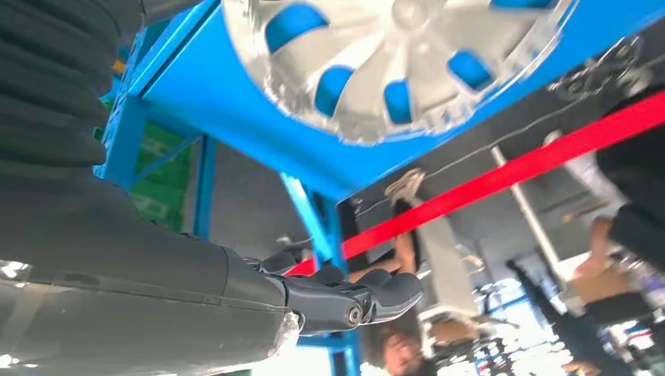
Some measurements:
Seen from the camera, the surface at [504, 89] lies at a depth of 42.4 cm.
